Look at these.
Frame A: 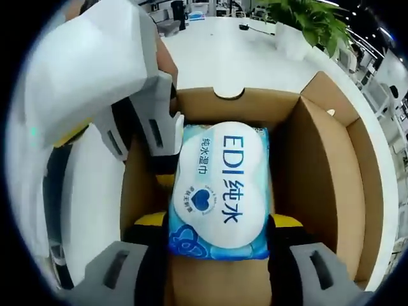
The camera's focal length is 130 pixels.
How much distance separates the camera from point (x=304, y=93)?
10.4 centimeters

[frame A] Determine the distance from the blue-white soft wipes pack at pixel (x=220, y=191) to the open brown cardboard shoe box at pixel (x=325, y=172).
8.8 centimeters

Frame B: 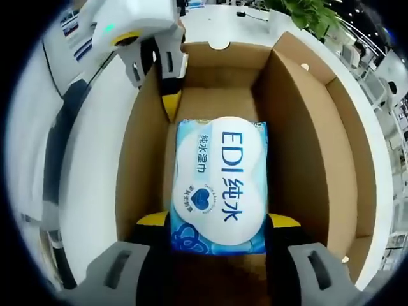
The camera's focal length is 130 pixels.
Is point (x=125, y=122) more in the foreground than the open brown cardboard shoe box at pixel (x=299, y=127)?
no

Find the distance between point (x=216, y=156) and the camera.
11.1 centimeters

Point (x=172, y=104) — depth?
15.8 centimeters

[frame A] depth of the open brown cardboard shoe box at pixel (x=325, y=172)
7.9 centimeters

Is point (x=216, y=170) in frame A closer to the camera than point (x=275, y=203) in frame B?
yes

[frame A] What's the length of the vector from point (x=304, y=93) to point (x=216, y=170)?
12.0 centimeters

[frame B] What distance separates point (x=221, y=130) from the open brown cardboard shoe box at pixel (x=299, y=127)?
7.6 centimeters

